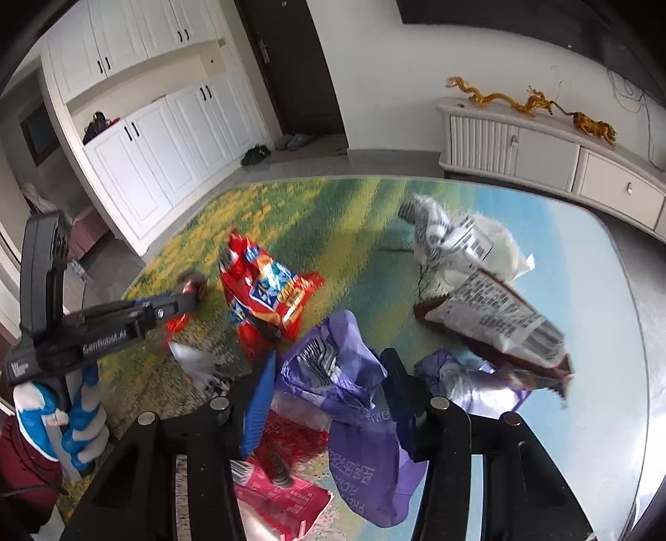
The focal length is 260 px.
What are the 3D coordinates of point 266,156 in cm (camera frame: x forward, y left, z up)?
(198.8, 53.4, 115.8)

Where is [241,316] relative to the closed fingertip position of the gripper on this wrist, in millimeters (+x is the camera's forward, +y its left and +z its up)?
(40, 60, 17)

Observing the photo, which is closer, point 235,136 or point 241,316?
point 241,316

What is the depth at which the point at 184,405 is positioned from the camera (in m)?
0.184

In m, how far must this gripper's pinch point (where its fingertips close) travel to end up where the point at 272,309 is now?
0.069

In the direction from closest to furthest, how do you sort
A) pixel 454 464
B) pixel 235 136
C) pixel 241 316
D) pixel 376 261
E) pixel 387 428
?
pixel 454 464 < pixel 387 428 < pixel 241 316 < pixel 376 261 < pixel 235 136

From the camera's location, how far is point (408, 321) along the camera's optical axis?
19.8 centimetres

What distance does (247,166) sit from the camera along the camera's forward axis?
1.949 m

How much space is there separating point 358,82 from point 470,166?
2.420 feet

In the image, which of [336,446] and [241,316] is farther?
[241,316]

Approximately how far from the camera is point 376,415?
105 mm

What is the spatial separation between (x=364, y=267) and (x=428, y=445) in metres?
0.195

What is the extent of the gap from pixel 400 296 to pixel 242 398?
0.166 metres

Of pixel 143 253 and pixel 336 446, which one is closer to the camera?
pixel 336 446

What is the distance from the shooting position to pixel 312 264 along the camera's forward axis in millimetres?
264

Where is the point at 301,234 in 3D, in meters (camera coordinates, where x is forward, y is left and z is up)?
(0.303, 0.031, 0.065)

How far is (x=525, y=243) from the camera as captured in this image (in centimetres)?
20.8

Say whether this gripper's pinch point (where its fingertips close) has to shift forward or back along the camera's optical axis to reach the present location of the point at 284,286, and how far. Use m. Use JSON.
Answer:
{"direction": "forward", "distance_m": 0.061}

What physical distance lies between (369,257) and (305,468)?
19.5cm

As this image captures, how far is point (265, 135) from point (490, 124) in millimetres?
1924

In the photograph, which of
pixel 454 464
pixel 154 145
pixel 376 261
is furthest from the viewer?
pixel 154 145

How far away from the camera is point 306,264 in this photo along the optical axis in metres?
0.266

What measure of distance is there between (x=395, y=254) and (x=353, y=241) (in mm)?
50

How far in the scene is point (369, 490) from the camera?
0.291 ft

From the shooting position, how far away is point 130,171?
1.197 metres

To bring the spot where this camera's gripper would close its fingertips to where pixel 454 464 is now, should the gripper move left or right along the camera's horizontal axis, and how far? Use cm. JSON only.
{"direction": "right", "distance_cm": 3.2}

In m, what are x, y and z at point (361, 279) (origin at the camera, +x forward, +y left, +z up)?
(0.237, -0.032, 0.009)
